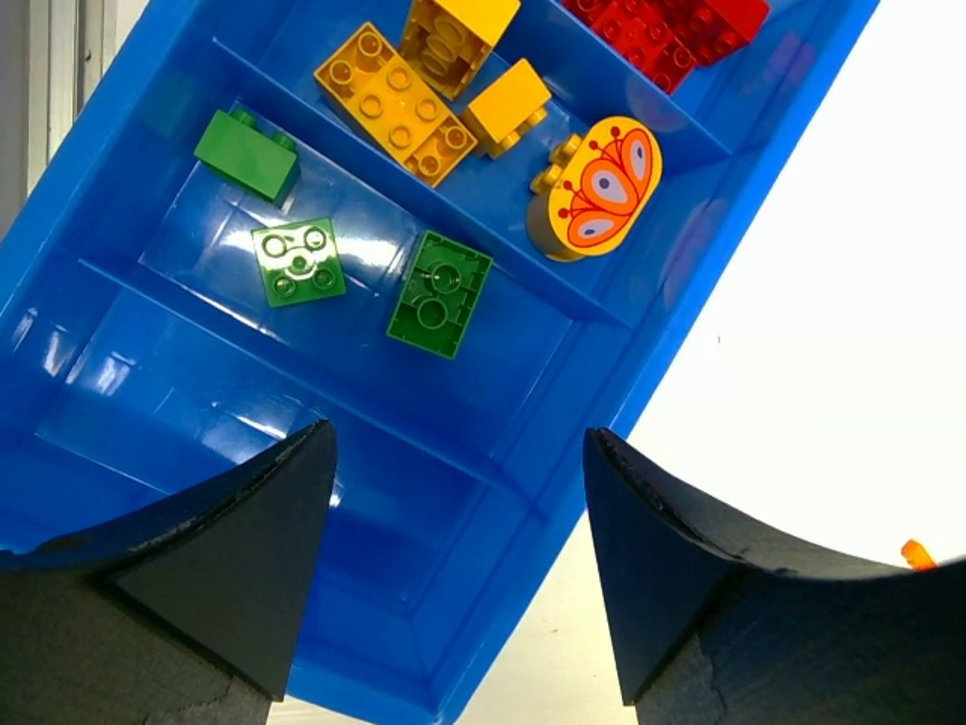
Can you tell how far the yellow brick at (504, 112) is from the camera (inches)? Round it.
Looks like 9 in.
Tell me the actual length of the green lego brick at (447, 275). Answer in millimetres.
48 mm end to end.
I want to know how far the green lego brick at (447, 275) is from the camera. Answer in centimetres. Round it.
Looks like 26 cm.
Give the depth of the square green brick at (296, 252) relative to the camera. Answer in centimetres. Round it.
24 cm or so.
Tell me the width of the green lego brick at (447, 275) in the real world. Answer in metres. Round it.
Probably around 0.03 m.
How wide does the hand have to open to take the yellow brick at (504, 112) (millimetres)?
roughly 34 mm
